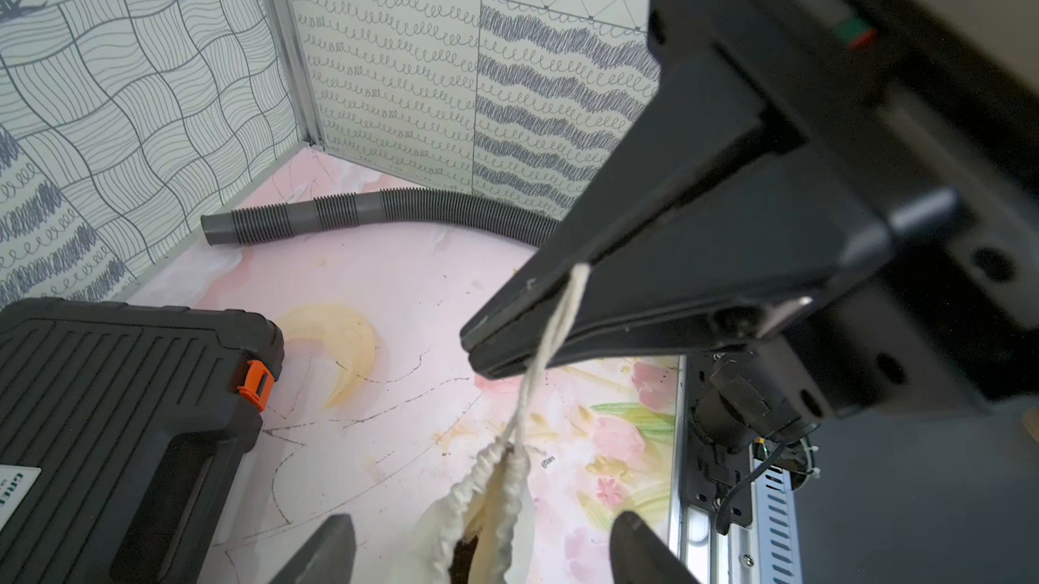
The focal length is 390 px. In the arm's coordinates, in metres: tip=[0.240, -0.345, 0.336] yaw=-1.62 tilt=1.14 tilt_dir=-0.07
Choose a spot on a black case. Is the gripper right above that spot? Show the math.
Black case: at (94, 393)
Where the gripper would land: (480, 552)
Error right in the image ~ -0.350 m
Error up in the image ~ 0.152 m
Image right, in the arm's axes = (cos(yaw), sin(yaw)) = (cos(-1.62), sin(-1.62)) = (-0.049, -0.999)
Image up, in the arm's axes = (-sin(yaw), cos(yaw)) = (0.999, -0.049)
Move = error right * image right + error up * image up = -0.350 * (-0.049, -0.999) + 0.152 * (0.999, -0.049) = (0.169, 0.342) m
Goal = tip + move = (0.240, -0.345) + (0.169, 0.342) = (0.409, -0.003) m
Length of the move = sqrt(0.169**2 + 0.342**2) = 0.381 m
Lined up (within 0.02 m)? 0.381 >= 0.02, so no
